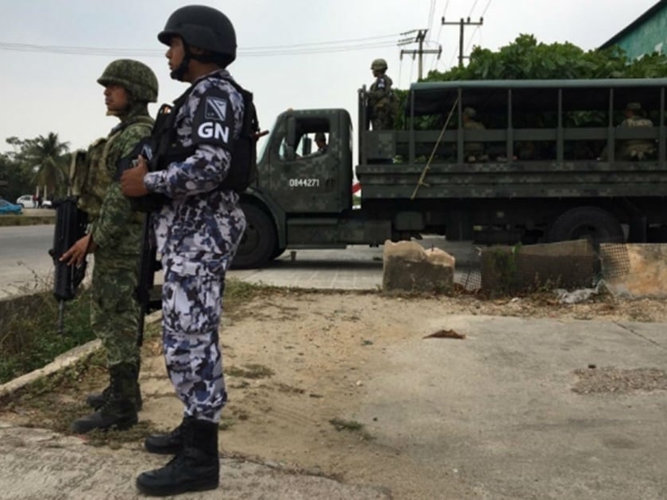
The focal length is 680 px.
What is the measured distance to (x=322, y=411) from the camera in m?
3.59

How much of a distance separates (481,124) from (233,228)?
864 centimetres

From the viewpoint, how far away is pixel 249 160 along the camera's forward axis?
255 cm

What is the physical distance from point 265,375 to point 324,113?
6878mm

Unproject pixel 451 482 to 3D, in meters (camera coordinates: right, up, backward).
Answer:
(0.46, -0.91, -2.64)

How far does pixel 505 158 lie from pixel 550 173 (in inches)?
26.6

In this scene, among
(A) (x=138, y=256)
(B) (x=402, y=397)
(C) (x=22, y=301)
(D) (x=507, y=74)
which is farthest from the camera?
(D) (x=507, y=74)

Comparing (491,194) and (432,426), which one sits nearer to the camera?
(432,426)

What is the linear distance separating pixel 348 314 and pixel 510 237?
5.00 m

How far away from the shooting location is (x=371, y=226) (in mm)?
10518

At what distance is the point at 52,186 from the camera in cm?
6913

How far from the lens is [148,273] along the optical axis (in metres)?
2.73

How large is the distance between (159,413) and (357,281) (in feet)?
19.5

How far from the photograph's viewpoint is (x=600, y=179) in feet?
31.9

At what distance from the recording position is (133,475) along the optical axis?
2.52 meters

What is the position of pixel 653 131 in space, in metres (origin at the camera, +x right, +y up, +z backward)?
(4.53, 1.68, -9.62)

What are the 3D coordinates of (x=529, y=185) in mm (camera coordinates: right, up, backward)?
(2831, 936, -9816)

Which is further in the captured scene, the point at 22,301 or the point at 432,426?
the point at 22,301

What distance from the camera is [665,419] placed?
3.42m

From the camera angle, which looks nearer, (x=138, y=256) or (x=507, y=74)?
(x=138, y=256)

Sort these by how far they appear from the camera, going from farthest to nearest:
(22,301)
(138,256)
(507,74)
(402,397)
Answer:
(507,74) → (22,301) → (402,397) → (138,256)

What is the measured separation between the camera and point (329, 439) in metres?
3.15

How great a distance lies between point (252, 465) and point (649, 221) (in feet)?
30.2
